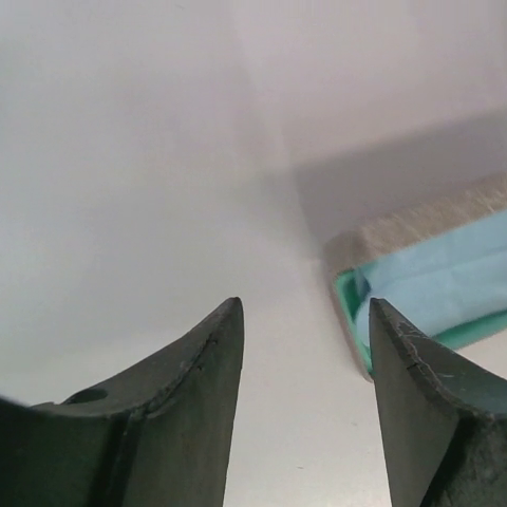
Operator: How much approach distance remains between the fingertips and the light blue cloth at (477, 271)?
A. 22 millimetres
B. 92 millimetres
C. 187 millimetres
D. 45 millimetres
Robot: B
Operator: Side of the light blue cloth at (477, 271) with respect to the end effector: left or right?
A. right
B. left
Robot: A
